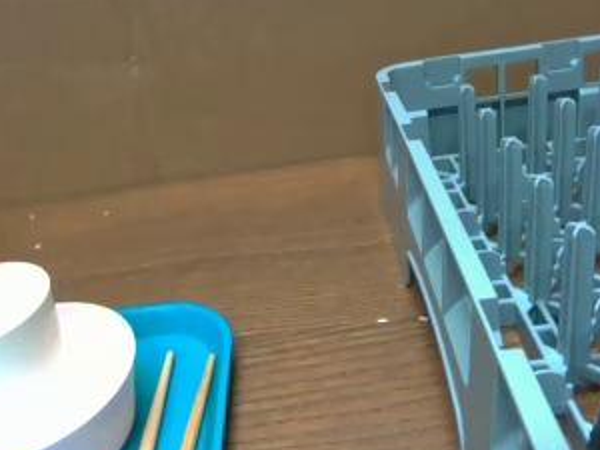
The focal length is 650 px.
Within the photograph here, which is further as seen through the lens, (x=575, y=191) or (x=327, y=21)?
(x=327, y=21)

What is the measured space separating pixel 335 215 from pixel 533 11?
25.4 centimetres

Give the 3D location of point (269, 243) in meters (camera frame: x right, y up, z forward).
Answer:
(-0.025, -0.013, 0.509)

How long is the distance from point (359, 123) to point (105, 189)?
10.22 inches

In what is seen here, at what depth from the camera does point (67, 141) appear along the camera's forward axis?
2.022 feet

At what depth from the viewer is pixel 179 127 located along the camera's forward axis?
61.2 cm

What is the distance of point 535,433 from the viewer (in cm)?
18.3

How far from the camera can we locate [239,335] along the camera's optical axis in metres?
0.41

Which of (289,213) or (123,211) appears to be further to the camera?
(123,211)

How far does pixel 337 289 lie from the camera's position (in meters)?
0.45

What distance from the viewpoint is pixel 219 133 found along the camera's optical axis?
2.019 feet

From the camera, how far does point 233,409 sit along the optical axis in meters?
0.36

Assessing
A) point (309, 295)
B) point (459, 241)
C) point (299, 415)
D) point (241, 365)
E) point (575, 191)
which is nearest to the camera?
point (459, 241)

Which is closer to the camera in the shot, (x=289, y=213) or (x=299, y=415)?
(x=299, y=415)

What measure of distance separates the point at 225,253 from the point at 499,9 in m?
0.32

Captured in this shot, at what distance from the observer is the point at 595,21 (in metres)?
0.57

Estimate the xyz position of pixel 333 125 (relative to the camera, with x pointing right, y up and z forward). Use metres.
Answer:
(0.031, 0.096, 0.615)

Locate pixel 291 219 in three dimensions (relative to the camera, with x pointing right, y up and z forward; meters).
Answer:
(-0.008, 0.006, 0.541)

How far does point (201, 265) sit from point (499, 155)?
0.787ft

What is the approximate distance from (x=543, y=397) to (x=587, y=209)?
0.24 metres

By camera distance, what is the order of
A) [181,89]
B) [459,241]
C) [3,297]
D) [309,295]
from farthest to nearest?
[181,89] > [309,295] > [3,297] > [459,241]

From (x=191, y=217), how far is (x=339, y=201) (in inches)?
5.14

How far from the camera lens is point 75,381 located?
0.31 meters
